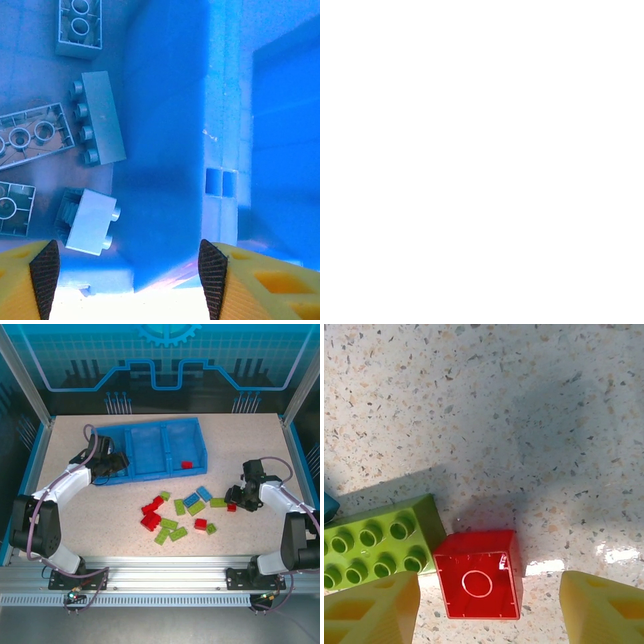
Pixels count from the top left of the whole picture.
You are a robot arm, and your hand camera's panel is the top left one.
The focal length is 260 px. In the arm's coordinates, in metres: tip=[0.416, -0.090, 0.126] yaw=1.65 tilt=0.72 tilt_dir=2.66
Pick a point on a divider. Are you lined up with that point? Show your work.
Divider: at (220, 182)
Spot straight below the gripper: (91, 234)
Offset right in the picture: about 0.043 m
Offset up in the picture: about 0.027 m
Picture right, in the arm's axes = (cos(yaw), sin(yaw)) = (cos(1.65), sin(1.65)) = (-0.079, 0.997)
Picture up, in the arm's axes = (-sin(yaw), cos(yaw)) = (-0.997, -0.079)
Move = offset right * picture right + offset up * picture up = 0.043 * (-0.079, 0.997) + 0.027 * (-0.997, -0.079) = (-0.030, 0.041) m
Goal = tip + move = (0.416, -0.090) + (-0.030, 0.041) = (0.386, -0.049) m
Length of the move = sqrt((-0.030)^2 + 0.041^2) = 0.051 m
Lined up (within 0.02 m)? 0.051 >= 0.02, so no
